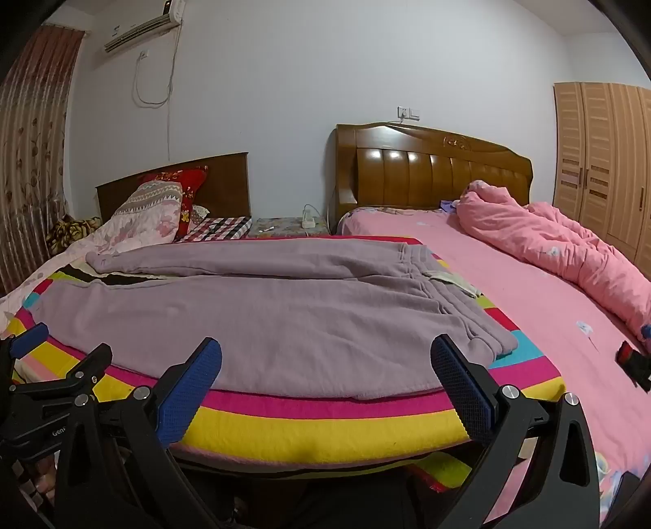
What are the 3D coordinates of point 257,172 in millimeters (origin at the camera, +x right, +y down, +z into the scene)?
(-475, -679, 1629)

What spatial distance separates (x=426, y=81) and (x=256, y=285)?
6.390ft

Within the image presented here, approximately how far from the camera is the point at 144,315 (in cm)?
31.4

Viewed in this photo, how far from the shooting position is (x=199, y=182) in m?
1.511

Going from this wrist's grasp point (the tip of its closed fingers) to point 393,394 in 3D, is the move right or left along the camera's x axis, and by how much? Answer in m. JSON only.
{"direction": "right", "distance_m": 0.063}

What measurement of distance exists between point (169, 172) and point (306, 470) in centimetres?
188.4

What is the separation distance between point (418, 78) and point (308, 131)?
95.8cm

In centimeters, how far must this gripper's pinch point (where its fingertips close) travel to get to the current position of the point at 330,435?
11.6

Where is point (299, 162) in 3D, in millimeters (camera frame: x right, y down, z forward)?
(-182, -736, 1625)

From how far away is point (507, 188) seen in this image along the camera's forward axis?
5.177 feet

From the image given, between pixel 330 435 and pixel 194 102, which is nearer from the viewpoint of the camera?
pixel 330 435

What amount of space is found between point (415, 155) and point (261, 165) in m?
1.064

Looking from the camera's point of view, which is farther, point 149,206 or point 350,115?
point 350,115

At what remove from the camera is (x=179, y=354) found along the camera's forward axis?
0.838ft

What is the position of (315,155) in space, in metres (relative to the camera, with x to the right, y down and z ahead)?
(-0.073, -0.785, 1.611)

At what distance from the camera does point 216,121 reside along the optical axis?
4.744 ft

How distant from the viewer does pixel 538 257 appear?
2.271ft

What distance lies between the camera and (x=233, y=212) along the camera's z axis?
5.571 ft

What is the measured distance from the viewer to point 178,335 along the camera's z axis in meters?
0.285

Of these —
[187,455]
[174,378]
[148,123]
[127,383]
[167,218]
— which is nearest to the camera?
[174,378]

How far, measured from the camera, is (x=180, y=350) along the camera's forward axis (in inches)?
10.25

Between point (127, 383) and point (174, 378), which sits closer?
point (174, 378)

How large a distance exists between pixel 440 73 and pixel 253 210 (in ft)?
5.974

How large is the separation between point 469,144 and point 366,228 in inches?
48.56

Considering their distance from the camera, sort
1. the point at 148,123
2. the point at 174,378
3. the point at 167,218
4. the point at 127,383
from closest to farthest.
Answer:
1. the point at 174,378
2. the point at 127,383
3. the point at 167,218
4. the point at 148,123

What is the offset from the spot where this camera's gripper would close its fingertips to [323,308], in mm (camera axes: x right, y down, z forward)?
(-5, 18, 221)

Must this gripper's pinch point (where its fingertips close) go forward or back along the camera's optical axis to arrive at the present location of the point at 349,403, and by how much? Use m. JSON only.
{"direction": "forward", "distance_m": 0.082}
